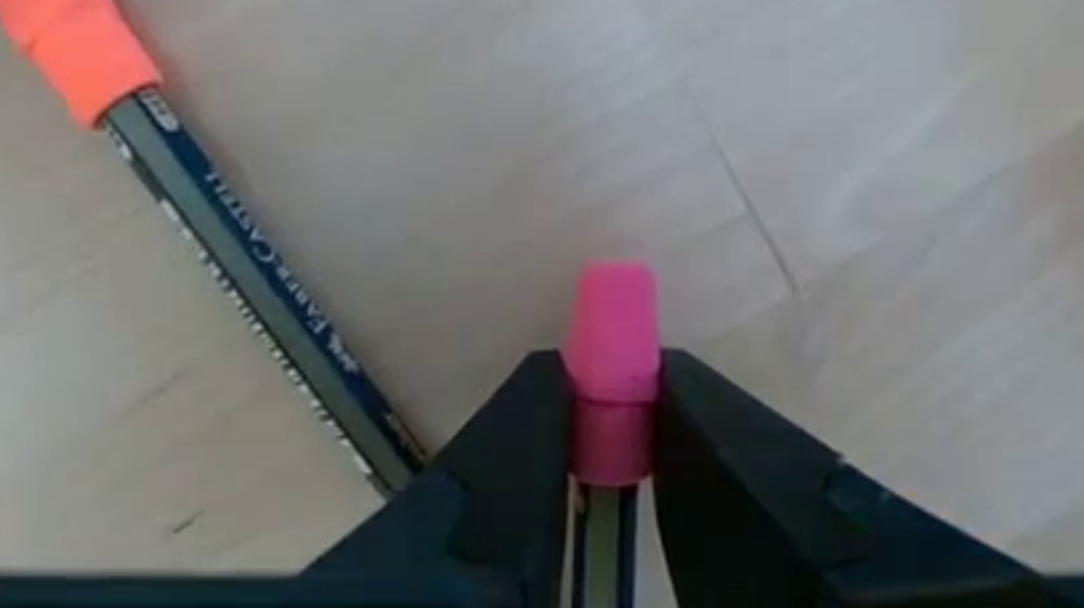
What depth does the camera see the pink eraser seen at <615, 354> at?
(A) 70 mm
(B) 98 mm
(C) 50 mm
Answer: B
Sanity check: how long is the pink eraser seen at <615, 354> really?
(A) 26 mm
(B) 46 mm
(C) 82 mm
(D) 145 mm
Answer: A
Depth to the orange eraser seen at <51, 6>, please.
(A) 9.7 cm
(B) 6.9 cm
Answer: A
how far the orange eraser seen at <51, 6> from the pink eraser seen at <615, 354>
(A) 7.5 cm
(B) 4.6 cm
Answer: A
